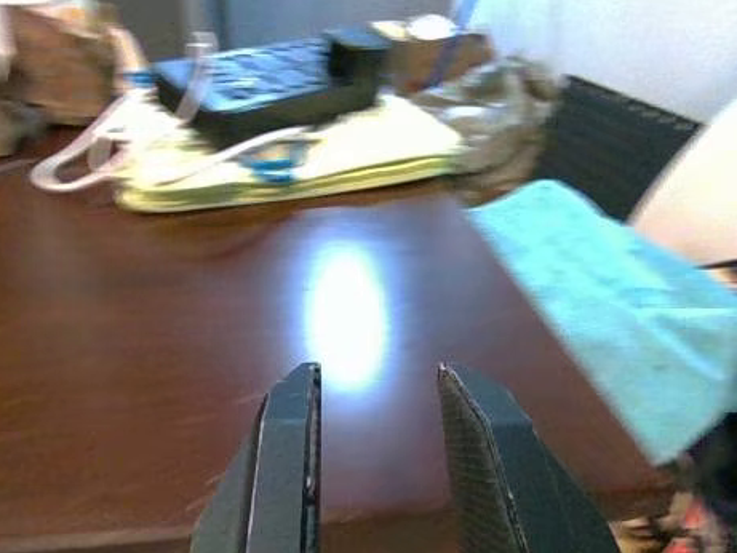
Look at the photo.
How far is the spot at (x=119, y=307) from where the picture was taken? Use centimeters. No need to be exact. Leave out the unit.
33
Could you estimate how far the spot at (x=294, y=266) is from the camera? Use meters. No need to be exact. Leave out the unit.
0.38
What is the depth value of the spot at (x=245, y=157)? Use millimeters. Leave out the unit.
471
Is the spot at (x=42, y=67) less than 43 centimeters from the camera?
Nope.
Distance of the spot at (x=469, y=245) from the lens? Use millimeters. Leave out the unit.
411
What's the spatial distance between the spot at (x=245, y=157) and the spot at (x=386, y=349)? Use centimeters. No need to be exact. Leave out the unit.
22
